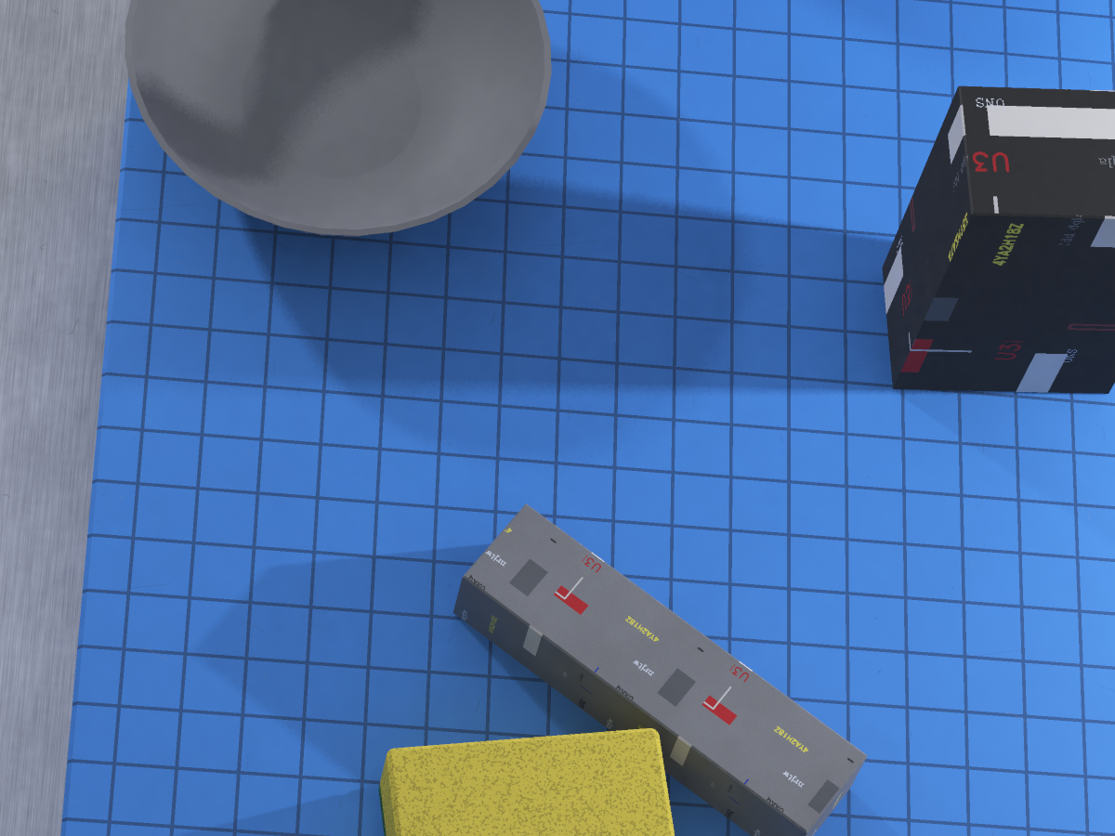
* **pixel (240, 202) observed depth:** 1.7 m.
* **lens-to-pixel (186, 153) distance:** 1.7 m.
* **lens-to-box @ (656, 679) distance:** 1.6 m.
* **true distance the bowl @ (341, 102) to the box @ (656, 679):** 0.3 m.
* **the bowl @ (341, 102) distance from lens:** 1.7 m.
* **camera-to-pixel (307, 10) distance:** 1.7 m.
